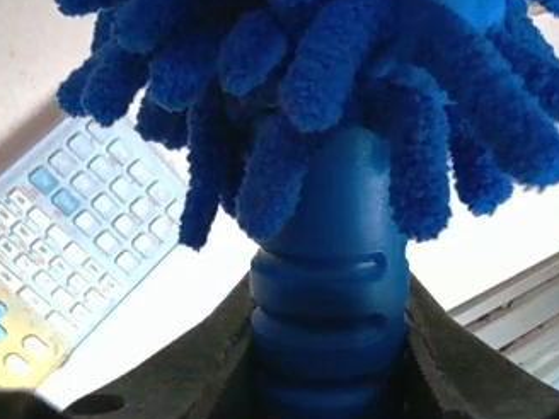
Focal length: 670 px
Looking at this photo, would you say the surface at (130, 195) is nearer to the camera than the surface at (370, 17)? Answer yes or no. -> No
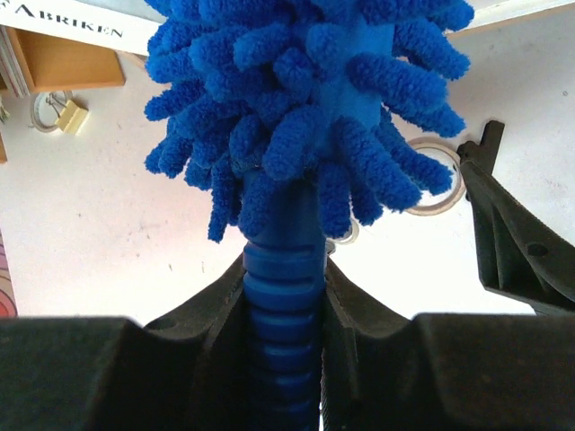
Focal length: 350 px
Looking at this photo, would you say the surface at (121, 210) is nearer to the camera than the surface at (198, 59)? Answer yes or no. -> No
